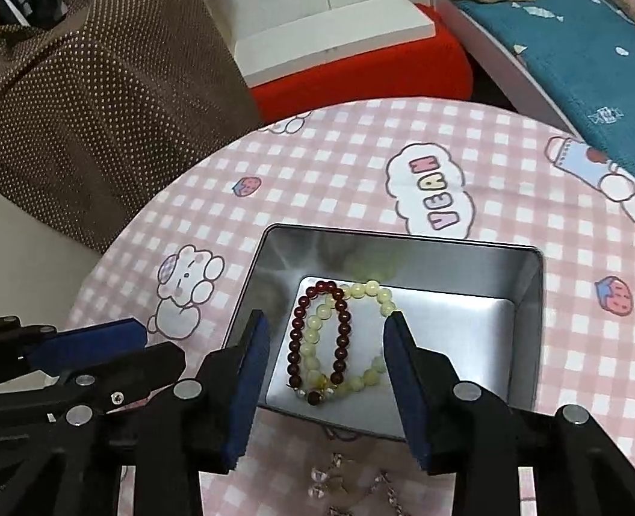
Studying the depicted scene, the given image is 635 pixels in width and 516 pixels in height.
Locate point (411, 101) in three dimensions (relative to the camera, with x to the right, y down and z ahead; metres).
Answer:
(0.087, -0.143, 0.314)

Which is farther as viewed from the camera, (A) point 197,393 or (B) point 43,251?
(B) point 43,251

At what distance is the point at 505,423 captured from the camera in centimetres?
6.7

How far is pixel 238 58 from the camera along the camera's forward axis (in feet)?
3.514

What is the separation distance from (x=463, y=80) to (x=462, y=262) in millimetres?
1093

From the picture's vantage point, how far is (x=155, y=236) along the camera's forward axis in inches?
12.62

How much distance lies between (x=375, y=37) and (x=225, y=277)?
0.958 metres

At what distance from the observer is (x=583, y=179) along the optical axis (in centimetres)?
23.0

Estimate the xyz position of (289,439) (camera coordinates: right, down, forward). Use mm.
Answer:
(-17, 111, 208)

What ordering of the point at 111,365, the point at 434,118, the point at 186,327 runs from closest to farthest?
the point at 111,365
the point at 186,327
the point at 434,118

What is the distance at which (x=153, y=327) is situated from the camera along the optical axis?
27.4 centimetres

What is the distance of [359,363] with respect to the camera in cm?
21.8

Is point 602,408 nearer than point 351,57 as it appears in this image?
Yes

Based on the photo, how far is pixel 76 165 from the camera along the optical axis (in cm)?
62.7

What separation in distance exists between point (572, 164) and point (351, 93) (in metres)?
0.908

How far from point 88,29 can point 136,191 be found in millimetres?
332

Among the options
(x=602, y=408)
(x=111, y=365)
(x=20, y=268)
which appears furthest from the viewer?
(x=20, y=268)

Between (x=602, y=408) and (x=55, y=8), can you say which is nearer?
(x=602, y=408)

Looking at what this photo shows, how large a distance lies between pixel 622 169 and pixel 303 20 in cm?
120.6

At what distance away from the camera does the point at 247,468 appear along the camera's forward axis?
0.204m

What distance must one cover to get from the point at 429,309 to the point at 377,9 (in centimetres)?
116.9

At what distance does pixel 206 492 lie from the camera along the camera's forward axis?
0.201 metres

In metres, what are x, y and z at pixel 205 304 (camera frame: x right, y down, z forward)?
(-0.084, 0.036, 0.271)
